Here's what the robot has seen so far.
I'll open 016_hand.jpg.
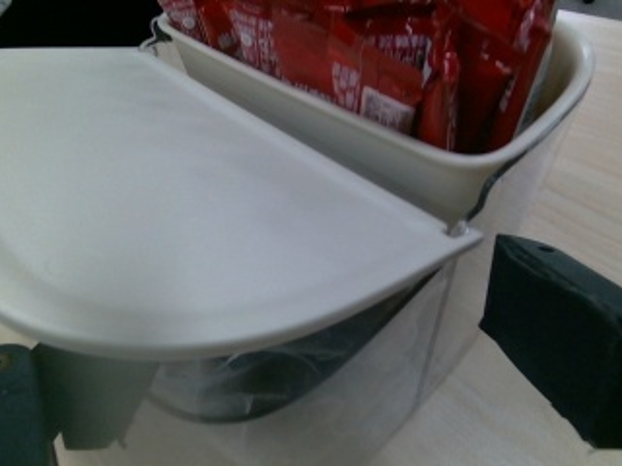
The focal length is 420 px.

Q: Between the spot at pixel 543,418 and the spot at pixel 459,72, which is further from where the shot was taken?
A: spot at pixel 543,418
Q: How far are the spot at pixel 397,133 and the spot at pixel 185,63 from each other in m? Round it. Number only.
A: 0.11
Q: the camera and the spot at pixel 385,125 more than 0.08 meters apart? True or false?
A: true
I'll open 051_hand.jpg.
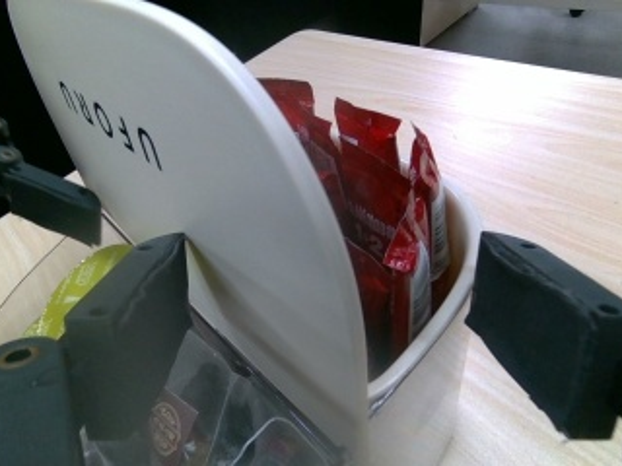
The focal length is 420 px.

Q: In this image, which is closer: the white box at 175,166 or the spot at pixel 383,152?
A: white box at 175,166
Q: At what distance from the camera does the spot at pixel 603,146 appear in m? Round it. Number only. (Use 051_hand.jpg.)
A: 0.32
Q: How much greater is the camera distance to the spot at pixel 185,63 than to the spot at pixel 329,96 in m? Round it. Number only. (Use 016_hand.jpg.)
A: 0.05
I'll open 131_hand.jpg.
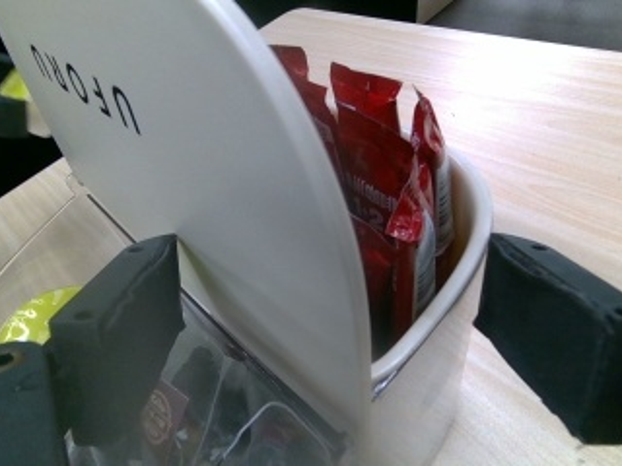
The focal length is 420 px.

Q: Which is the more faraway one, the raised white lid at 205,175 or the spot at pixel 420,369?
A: spot at pixel 420,369
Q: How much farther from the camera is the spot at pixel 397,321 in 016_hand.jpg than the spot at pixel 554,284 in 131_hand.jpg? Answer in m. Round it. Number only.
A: 0.04
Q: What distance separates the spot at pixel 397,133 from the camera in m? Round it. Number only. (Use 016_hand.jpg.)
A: 0.11
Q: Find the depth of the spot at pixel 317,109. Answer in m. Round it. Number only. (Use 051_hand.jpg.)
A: 0.44
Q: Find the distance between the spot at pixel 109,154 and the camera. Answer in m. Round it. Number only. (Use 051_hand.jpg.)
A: 0.10
